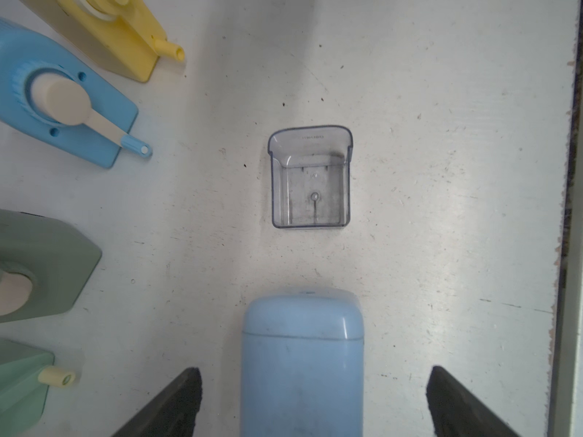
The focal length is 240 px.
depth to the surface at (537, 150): 0.166 m
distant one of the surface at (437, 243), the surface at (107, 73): the surface at (107, 73)
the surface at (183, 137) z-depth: 0.219 m
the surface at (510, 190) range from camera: 0.165 m
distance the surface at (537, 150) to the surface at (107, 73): 0.358 m
